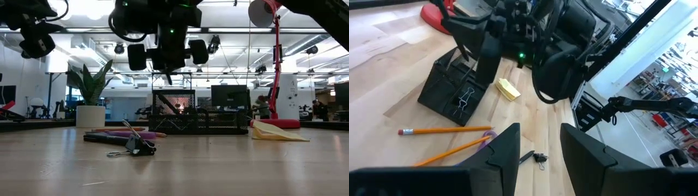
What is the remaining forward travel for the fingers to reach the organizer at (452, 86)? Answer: Approximately 0.252 meters
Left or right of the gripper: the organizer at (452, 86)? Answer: Left
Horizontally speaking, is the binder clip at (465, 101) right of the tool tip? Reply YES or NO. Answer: NO
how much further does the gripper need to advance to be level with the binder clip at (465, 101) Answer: Approximately 0.252 meters
